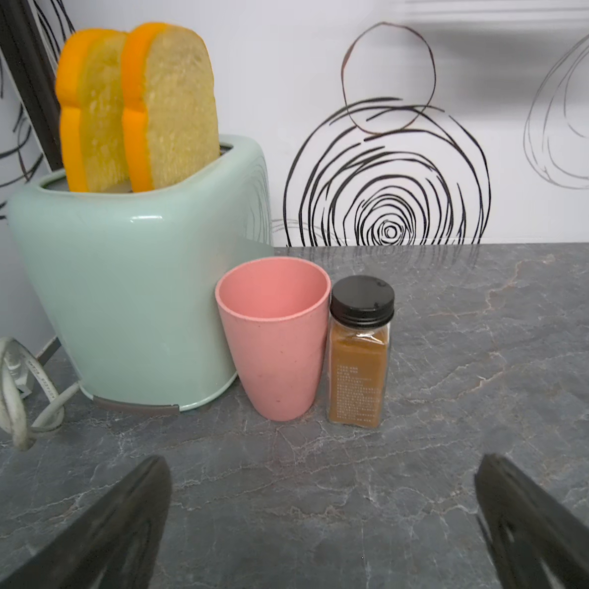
Taken left-right from the claw, the toaster at column 138, row 303 is located 11.5 centimeters to the left.
The camera is separated from the toaster at column 138, row 303 by 21.0 centimeters.
